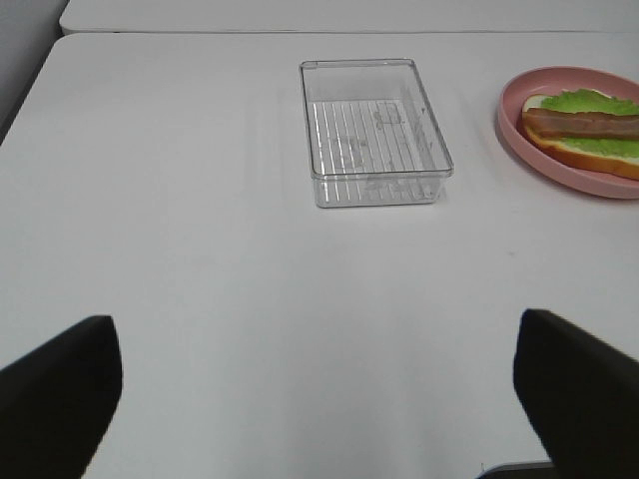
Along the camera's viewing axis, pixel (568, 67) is 60.0 centimeters out.
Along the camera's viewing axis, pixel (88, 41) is 66.2 centimeters out.
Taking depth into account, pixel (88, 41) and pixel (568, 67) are 61.3 centimeters apart.
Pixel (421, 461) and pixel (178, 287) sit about 23.0 centimeters from each other.
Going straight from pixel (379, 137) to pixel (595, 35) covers 39.6 centimeters.
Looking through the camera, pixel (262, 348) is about 38.3 centimeters away.
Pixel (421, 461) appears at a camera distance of 33.3 centimeters.
